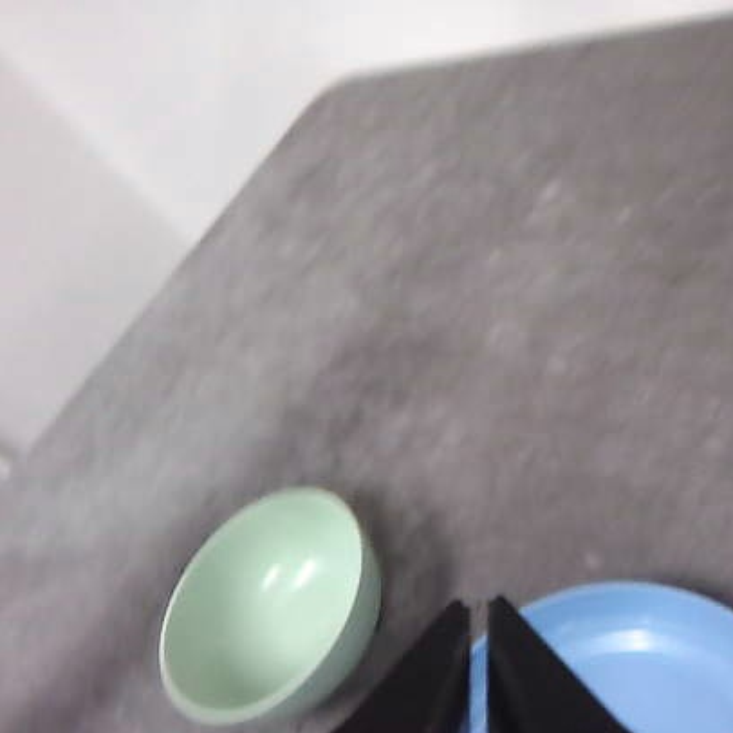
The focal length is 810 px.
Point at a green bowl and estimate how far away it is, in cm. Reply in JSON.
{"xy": [271, 605], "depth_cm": 50.8}
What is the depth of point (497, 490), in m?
0.488
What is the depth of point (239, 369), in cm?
69.9
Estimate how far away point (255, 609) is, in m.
0.507
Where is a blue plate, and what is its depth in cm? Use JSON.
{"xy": [695, 724], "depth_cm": 35.3}
